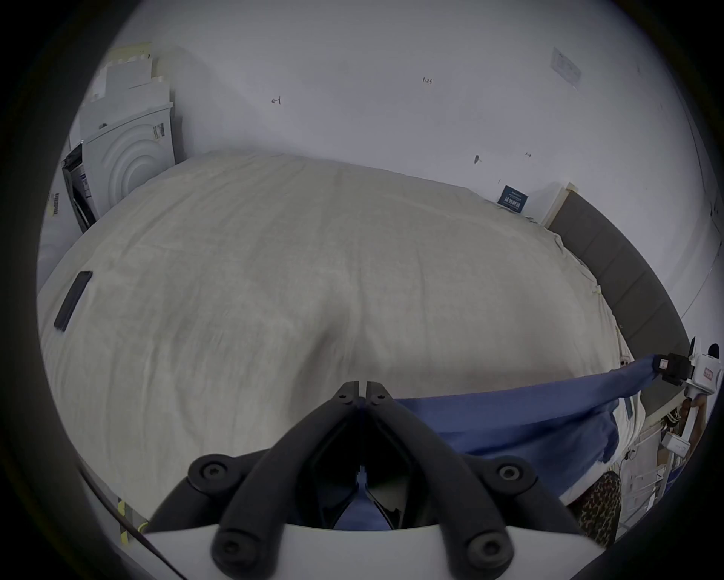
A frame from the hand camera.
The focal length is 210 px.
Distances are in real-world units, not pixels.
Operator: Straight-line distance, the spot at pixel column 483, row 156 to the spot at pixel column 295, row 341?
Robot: About 112.0 cm
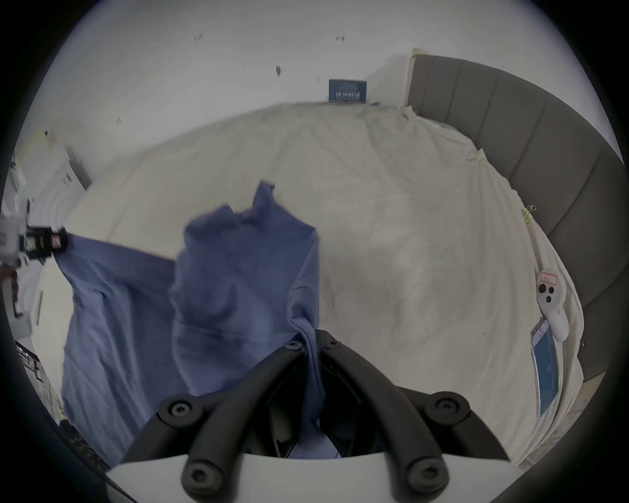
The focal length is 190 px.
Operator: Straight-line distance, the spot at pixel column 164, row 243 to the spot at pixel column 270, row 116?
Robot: About 55.0 cm
